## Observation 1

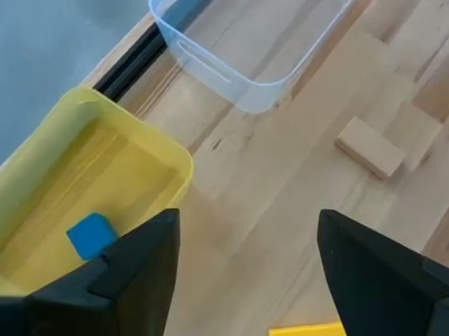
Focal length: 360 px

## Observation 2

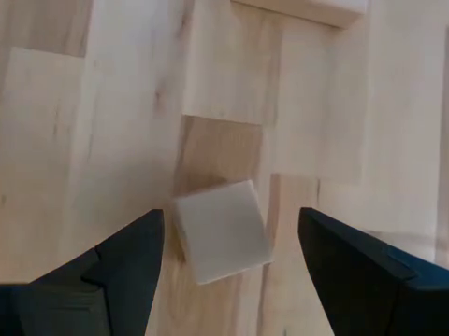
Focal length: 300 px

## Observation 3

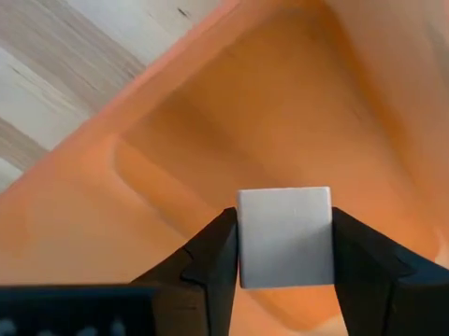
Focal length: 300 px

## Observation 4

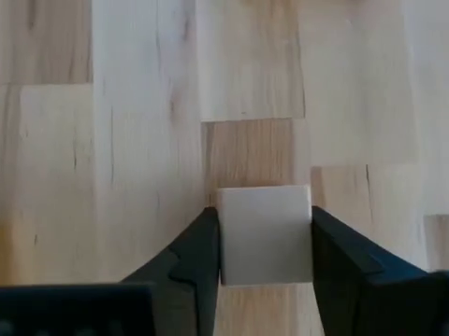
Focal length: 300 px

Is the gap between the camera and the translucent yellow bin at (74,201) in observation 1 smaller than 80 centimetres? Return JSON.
{"result": true}
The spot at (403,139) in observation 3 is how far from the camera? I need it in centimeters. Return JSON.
{"result_cm": 13.2}
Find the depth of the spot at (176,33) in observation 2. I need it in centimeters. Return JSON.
{"result_cm": 13.7}
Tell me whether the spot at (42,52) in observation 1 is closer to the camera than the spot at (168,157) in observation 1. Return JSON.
{"result": false}
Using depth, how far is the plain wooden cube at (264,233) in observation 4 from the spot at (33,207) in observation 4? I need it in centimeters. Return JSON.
{"result_cm": 9.4}
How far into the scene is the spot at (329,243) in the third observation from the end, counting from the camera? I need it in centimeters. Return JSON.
{"result_cm": 8.5}
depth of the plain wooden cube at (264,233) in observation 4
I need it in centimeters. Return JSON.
{"result_cm": 9.5}
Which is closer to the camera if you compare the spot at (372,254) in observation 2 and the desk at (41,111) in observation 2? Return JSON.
{"result": "spot at (372,254) in observation 2"}
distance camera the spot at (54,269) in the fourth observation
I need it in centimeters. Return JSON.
{"result_cm": 12.1}
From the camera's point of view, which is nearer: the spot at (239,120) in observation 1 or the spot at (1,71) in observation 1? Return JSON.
{"result": "spot at (239,120) in observation 1"}
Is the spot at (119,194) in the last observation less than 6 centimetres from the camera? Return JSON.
{"result": false}
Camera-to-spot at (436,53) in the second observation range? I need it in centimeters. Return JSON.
{"result_cm": 17.0}
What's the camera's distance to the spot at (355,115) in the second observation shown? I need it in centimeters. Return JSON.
{"result_cm": 15.6}
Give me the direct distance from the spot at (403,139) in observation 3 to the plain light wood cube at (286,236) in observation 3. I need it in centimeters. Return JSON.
{"result_cm": 8.3}
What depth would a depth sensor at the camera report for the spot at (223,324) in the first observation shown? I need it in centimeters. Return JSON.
{"result_cm": 31.4}
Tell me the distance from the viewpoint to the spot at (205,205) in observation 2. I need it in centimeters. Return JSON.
{"result_cm": 10.7}
